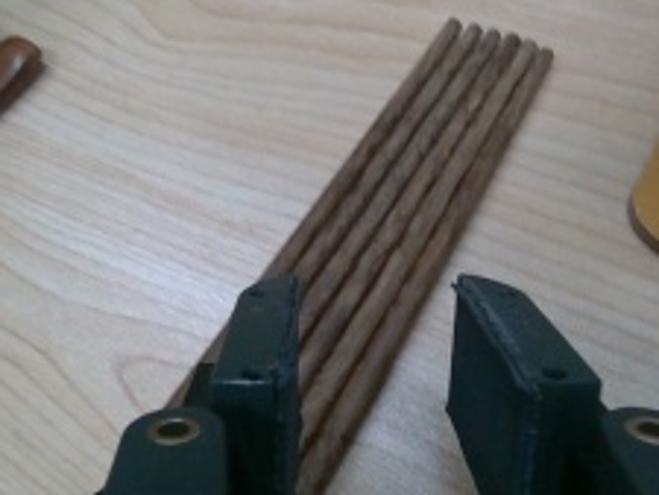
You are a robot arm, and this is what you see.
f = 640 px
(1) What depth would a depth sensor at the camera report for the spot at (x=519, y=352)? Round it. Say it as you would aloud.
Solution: Eight centimetres
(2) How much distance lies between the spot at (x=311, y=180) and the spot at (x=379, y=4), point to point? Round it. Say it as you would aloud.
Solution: Seven centimetres
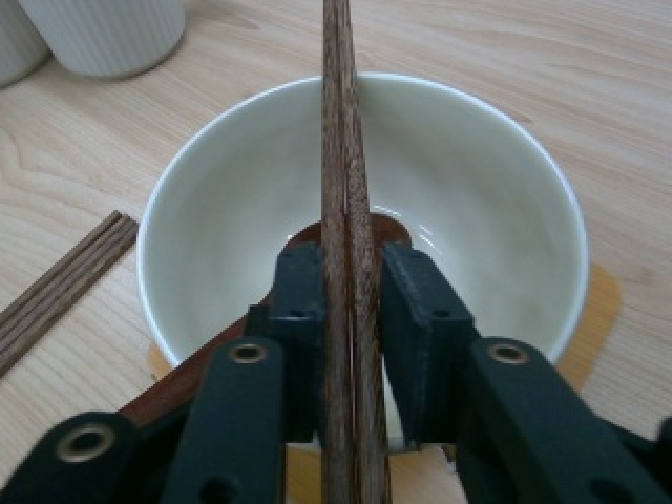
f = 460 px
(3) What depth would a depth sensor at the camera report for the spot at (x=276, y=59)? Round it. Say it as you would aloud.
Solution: Twenty-seven centimetres
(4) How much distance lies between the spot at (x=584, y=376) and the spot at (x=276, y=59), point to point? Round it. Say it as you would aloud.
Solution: Twenty-three centimetres
